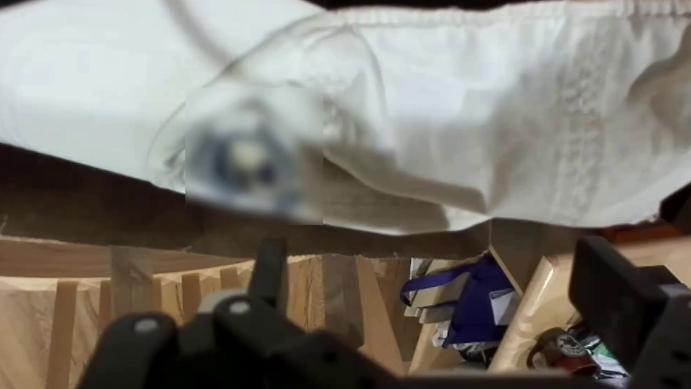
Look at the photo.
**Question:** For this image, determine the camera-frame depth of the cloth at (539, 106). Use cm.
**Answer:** roughly 17.9 cm

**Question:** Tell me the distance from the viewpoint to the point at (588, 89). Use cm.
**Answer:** roughly 17.5 cm

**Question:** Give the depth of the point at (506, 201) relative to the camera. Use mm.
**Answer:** roughly 194 mm

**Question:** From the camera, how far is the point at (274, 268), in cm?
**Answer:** roughly 13.4 cm

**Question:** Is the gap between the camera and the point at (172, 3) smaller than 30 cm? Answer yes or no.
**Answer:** yes

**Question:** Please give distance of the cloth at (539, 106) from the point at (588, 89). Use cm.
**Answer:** roughly 1.6 cm

